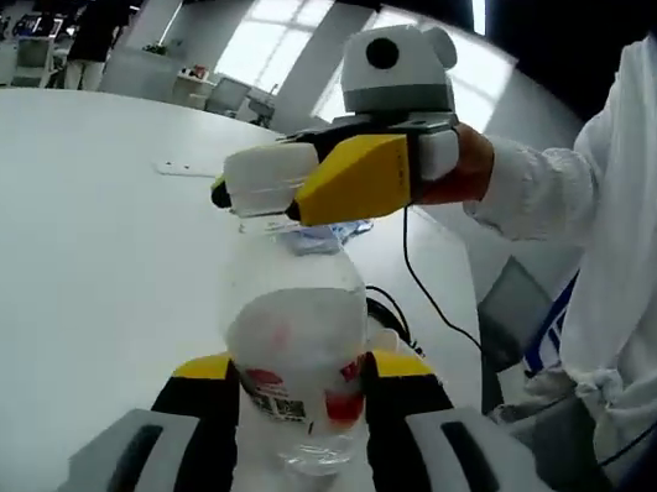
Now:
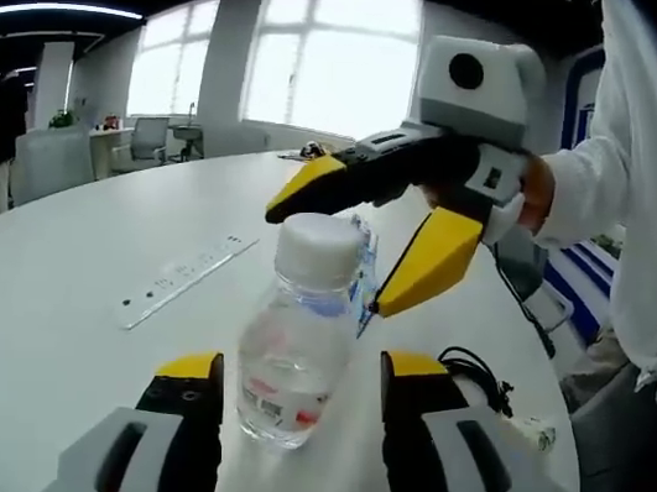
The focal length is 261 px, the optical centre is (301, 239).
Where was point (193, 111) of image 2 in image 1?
[274, 92]
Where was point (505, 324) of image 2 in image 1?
[449, 330]
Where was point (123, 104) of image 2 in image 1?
[214, 60]
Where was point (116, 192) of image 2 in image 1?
[182, 117]
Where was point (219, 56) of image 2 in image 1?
[315, 52]
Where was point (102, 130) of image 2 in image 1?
[187, 74]
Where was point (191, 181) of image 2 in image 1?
[248, 136]
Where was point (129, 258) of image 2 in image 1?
[180, 149]
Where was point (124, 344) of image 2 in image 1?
[154, 178]
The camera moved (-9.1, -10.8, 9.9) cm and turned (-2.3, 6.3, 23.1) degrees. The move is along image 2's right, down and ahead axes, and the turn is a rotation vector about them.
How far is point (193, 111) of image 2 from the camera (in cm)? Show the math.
Same point in image 1: (274, 92)
Lens distortion: too large to triangulate
Depth by eye ~ 274.9 cm
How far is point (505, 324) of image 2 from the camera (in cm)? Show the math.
Same point in image 1: (449, 330)
Lens distortion: too large to triangulate
Depth by eye ~ 33.4 cm
